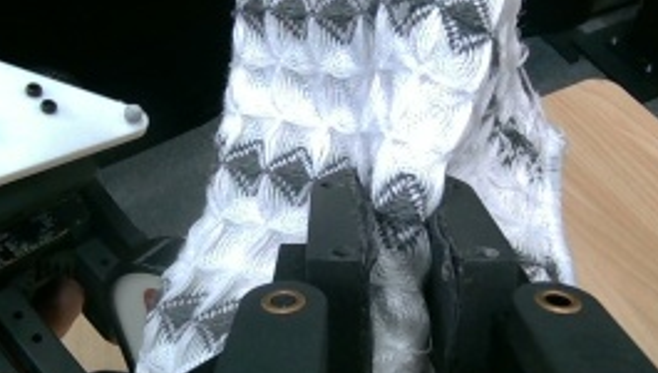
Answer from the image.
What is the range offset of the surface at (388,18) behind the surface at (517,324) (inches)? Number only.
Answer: 1.1
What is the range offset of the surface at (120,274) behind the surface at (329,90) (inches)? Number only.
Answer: 3.4
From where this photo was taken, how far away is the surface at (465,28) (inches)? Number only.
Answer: 3.6
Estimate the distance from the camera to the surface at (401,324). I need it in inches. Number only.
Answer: 3.5
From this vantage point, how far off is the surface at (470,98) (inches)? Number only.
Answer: 3.6
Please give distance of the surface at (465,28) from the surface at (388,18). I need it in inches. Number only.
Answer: 0.5
